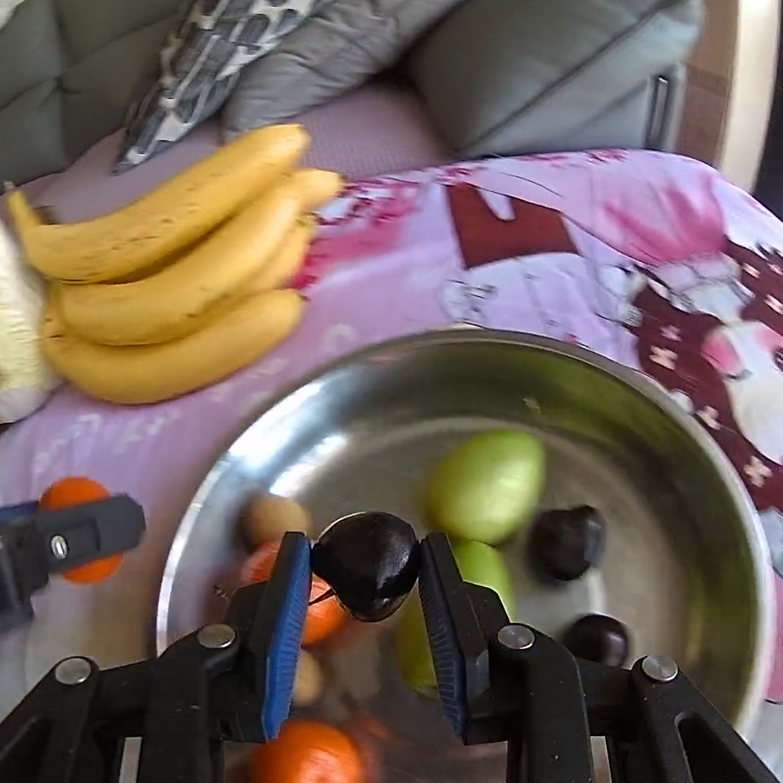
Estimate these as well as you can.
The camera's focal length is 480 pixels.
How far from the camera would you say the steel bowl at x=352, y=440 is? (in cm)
22 centimeters
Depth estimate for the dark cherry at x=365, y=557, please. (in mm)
118 millimeters
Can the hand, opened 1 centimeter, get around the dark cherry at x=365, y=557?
nope
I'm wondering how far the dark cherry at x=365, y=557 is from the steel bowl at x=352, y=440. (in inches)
4 inches
